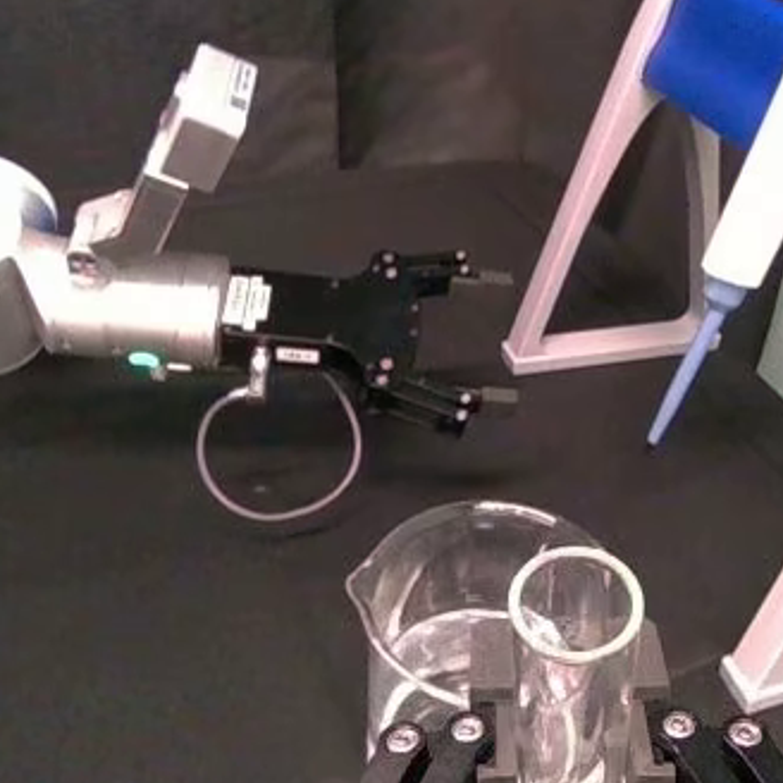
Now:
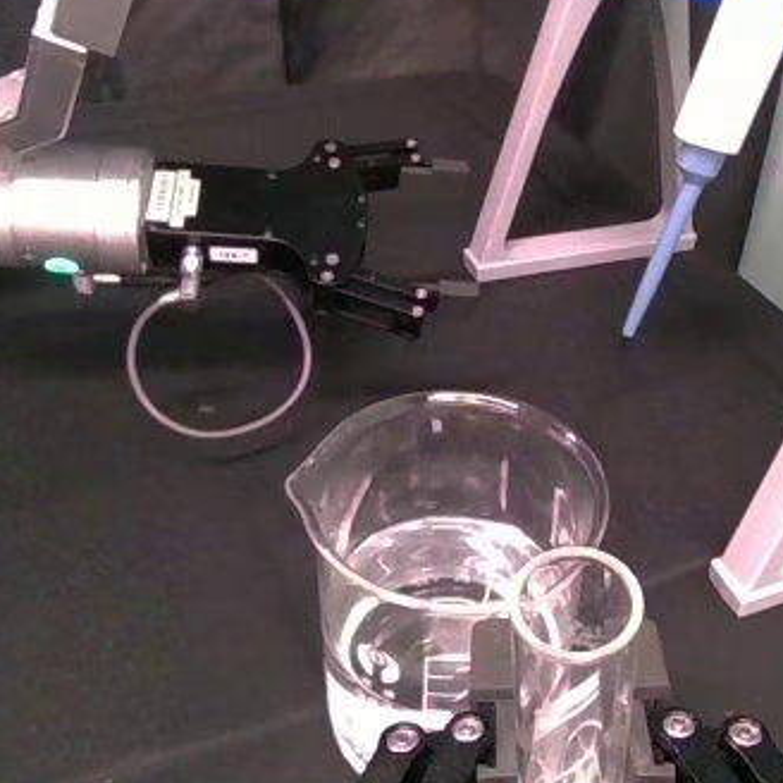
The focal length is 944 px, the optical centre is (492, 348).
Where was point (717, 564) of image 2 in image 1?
[727, 661]
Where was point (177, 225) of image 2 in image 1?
[249, 328]
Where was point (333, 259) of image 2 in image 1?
[387, 363]
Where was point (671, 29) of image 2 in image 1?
[704, 159]
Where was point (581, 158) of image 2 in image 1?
[615, 252]
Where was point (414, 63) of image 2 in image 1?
[460, 152]
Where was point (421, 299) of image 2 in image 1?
[465, 404]
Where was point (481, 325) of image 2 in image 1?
[517, 420]
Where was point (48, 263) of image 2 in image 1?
[133, 357]
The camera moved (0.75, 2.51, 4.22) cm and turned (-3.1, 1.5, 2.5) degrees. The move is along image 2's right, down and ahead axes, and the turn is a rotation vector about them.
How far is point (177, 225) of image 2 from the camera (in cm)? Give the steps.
Match in image 1: (249, 328)
Lens distortion: small
Corrected for the turn = (249, 328) rotated by (3.1, -1.5, -2.5) degrees = (220, 288)
Parallax in y = 288 - 225 = 63 px
Pixels from centre = 288 - 348 = -60 px
Depth = (focal length × move down - pixels from centre × move ahead) / parallax = (944 × 2.51 - (-60) × 4.22) / 63 = (2369.44 - (-253.2)) / 63 = 2622.64 / 63 = 41.6 cm
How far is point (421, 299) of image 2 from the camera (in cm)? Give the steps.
Match in image 1: (465, 404)
Lens distortion: small
Corrected for the turn = (465, 404) rotated by (3.1, -1.5, -2.5) degrees = (442, 355)
Parallax in y = 355 - 299 = 56 px
Pixels from centre = 355 - 348 = 7 px
Depth = (focal length × move down - pixels from centre × move ahead) / parallax = (944 × 2.51 - 7 × 4.22) / 56 = (2369.44 - 29.54) / 56 = 2339.9 / 56 = 41.8 cm
